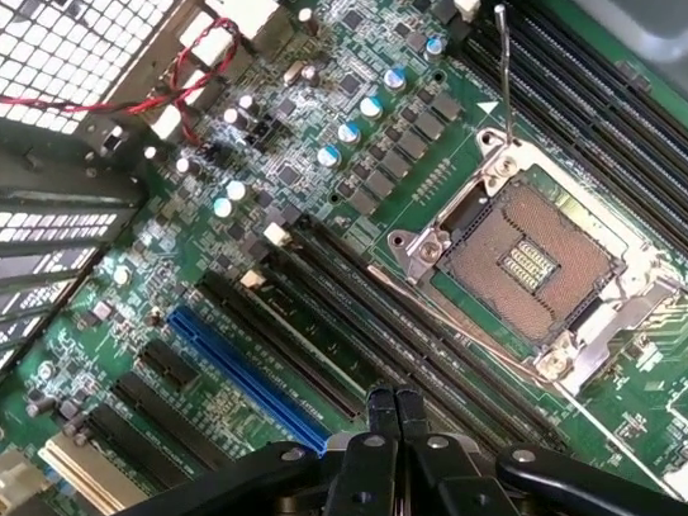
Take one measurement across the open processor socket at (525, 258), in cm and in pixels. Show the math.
Physical size ~ 8.4 cm
Endpoints: (455, 197), (613, 335)
Size in pixels = sqrt((613 - 455)**2 + (335 - 197)**2) = 210 px
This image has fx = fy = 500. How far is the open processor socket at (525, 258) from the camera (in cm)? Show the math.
Distance = focal length * physical size / size in pixels = 500 * 8.4 / 210 = 20.0 cm
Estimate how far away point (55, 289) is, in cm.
21.2
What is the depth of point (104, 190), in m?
0.19
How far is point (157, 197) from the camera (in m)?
0.22
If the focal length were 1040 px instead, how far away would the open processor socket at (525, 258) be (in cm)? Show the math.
Distance = focal length * physical size / size in pixels = 1040 * 8.4 / 210 = 41.6 cm
